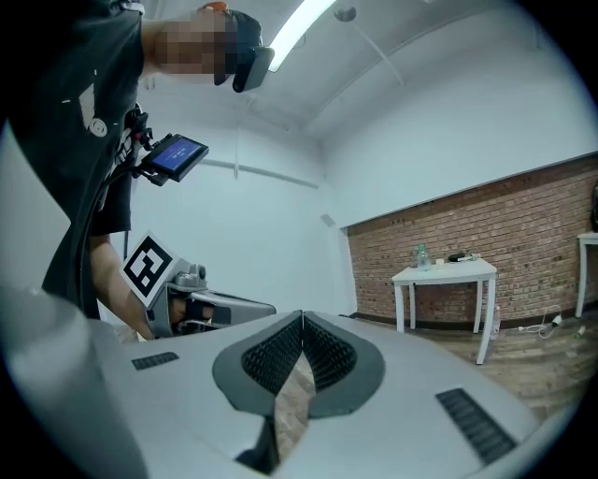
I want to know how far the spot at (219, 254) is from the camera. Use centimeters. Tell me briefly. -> The spot at (219, 254) is at a depth of 121.8 centimeters.
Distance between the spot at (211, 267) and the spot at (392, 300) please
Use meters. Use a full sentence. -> The vector from the spot at (211, 267) to the spot at (392, 300) has a length of 2.091 meters.
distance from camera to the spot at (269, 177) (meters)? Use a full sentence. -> From where the picture was taken, the spot at (269, 177) is about 1.680 meters away.
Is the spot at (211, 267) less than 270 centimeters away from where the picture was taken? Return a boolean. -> true
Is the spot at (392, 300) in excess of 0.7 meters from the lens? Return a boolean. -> true
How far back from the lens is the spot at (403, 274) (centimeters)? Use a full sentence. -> The camera is separated from the spot at (403, 274) by 111.0 centimeters.
